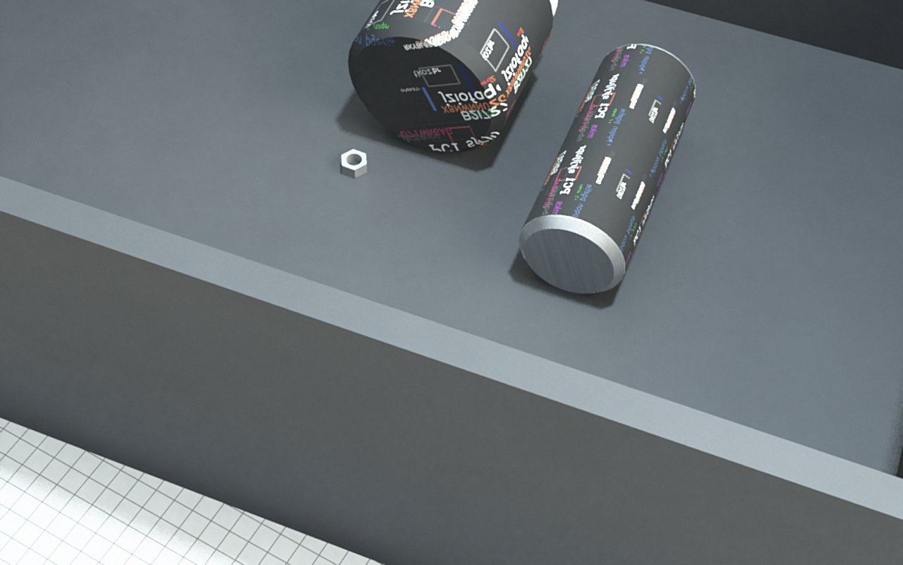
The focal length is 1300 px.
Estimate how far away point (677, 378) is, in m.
0.609
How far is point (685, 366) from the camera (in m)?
0.613
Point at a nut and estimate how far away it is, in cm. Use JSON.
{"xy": [354, 158], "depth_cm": 68.6}
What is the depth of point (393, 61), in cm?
64.6
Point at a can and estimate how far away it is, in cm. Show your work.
Pixel: (608, 170)
Opposite edges: (561, 145), (657, 190)
Size in pixels = √((657 - 561)² + (190 - 145)²) = 106 px
Actual size ≈ 5.2 cm
Distance from the camera = focal length × actual size / size in pixels = 1300 × 5.2 / 106 = 63.8 cm
